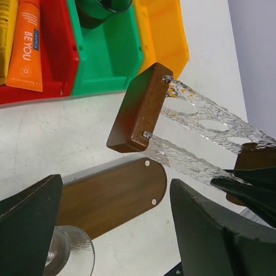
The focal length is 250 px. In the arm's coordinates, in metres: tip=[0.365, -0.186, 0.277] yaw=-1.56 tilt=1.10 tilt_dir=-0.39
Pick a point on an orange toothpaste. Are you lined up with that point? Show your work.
Orange toothpaste: pixel (28, 43)
Going straight down, the gripper lands at: (12, 176)
Error right in the picture ≈ -0.001 m
Error up in the picture ≈ 0.178 m
Picture right, in the arm's axes = (cos(yaw), sin(yaw)) = (cos(-1.56), sin(-1.56)) = (0.011, -1.000)
Picture up, in the arm's axes = (-sin(yaw), cos(yaw)) = (1.000, 0.011)
Move = error right × picture right + error up × picture up = -0.001 × (0.011, -1.000) + 0.178 × (1.000, 0.011) = (0.178, 0.003) m
New position = tip + move = (0.365, -0.186) + (0.178, 0.003) = (0.543, -0.183) m
Length of the move = √(0.178² + 0.003²) = 0.178 m
Lined up (within 0.02 m)? 0.178 ≥ 0.02, so no
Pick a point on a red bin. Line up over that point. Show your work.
Red bin: pixel (60, 59)
Going straight down, the gripper lands at: (12, 176)
Error right in the picture ≈ 0.047 m
Error up in the picture ≈ 0.169 m
Picture right, in the arm's axes = (cos(yaw), sin(yaw)) = (cos(-1.56), sin(-1.56)) = (0.011, -1.000)
Picture up, in the arm's axes = (-sin(yaw), cos(yaw)) = (1.000, 0.011)
Move = error right × picture right + error up × picture up = 0.047 × (0.011, -1.000) + 0.169 × (1.000, 0.011) = (0.170, -0.045) m
New position = tip + move = (0.365, -0.186) + (0.170, -0.045) = (0.535, -0.231) m
Length of the move = √(0.170² + (-0.045)²) = 0.176 m
Lined up before moving (within 0.02 m)? 0.176 ≥ 0.02, so no
